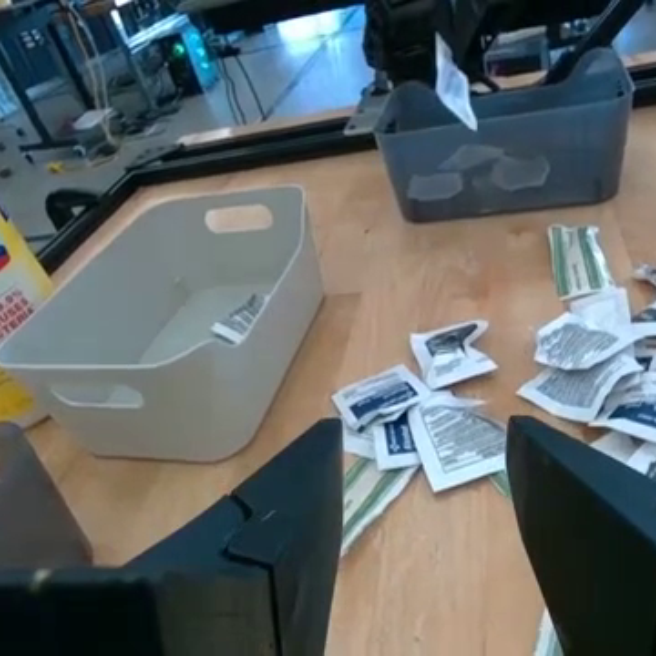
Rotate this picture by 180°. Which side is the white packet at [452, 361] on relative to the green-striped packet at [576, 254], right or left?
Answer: Right.
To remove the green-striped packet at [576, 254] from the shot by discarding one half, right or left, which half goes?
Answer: Right.
